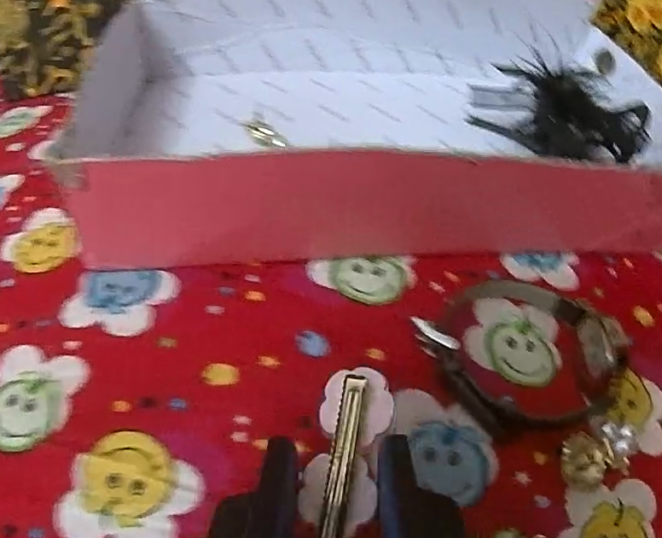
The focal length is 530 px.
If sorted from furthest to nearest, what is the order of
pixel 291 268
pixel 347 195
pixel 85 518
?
pixel 291 268, pixel 347 195, pixel 85 518

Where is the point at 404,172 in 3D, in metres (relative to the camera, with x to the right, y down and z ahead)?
(0.022, -0.030, 0.158)

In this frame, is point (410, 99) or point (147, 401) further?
point (410, 99)

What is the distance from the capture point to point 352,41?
0.292m

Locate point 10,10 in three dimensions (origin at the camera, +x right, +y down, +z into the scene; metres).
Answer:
(-0.187, -0.159, 0.241)

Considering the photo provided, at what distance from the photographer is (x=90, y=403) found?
0.460 ft

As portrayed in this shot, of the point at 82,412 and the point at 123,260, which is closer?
the point at 82,412

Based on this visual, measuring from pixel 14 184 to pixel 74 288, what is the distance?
0.086 metres

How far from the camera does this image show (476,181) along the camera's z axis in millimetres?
164

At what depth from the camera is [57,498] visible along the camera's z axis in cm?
11.9

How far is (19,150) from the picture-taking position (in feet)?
0.765

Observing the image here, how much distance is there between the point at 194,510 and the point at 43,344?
0.252 feet

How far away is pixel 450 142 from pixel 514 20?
113 mm

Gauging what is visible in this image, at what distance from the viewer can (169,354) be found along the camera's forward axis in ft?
0.510

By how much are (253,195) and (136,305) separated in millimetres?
55

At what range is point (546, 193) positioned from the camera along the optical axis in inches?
6.80

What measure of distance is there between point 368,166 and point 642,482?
5.17 inches

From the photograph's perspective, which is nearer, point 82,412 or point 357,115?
point 82,412

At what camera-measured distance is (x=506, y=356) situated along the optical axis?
0.543 feet

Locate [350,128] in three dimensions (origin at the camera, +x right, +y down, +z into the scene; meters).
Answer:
(0.009, -0.069, 0.252)

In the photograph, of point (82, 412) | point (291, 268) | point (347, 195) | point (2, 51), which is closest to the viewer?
point (82, 412)

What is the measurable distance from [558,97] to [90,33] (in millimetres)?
259

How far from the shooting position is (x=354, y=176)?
0.513 feet
